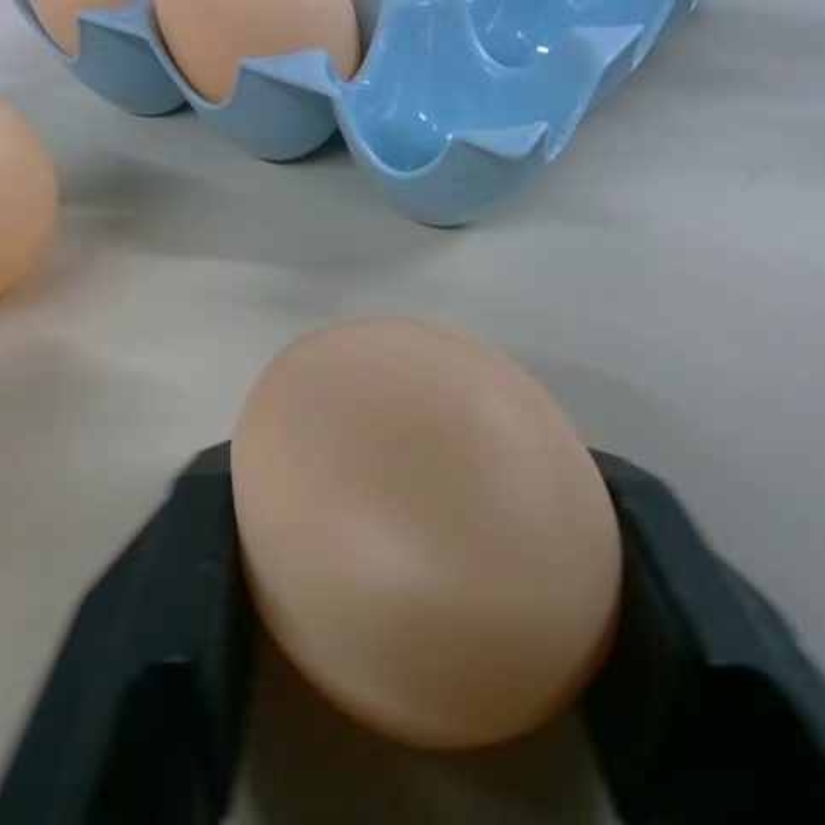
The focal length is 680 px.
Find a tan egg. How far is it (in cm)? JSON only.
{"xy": [427, 519], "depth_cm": 6.6}
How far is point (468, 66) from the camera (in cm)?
14.4
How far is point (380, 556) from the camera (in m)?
0.07
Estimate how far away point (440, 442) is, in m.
0.07
